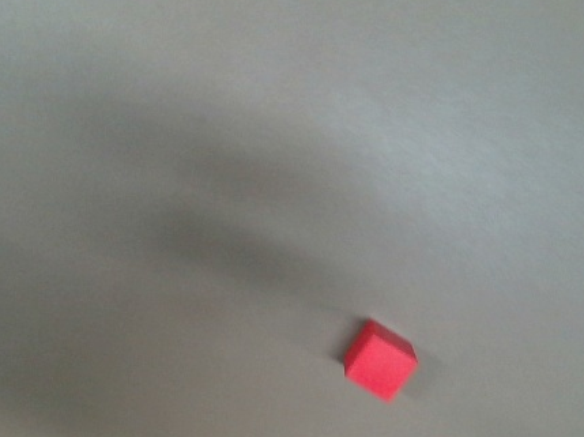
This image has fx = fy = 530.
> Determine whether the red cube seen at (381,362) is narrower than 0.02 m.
No.
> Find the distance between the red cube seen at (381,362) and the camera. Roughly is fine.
The depth is 35 cm.
